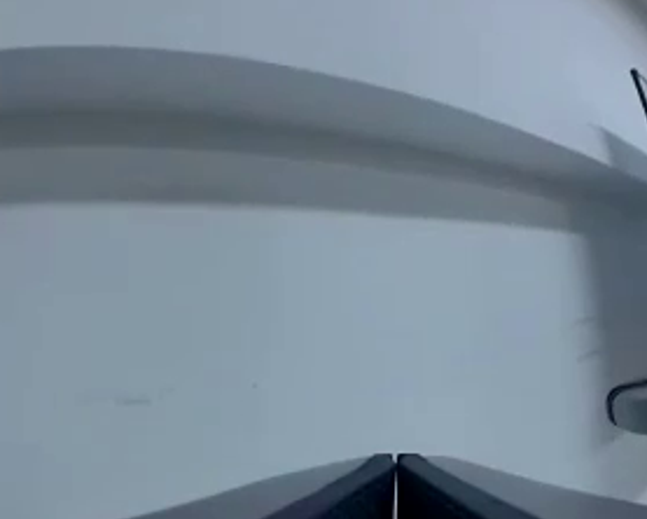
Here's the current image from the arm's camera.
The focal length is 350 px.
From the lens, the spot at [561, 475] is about 70 cm away.
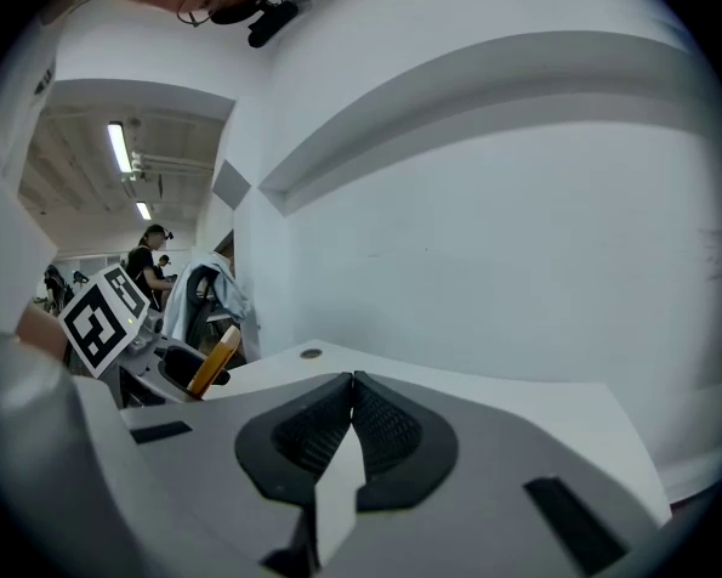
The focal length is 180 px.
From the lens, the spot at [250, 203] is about 82 cm away.
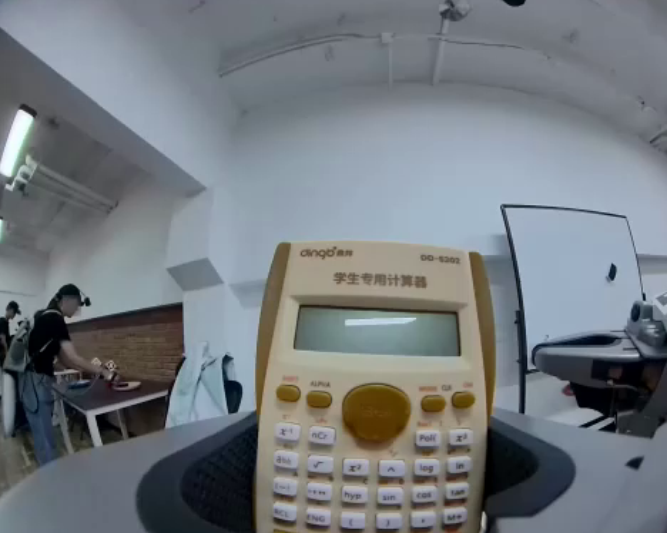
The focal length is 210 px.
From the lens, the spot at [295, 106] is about 179 cm away.
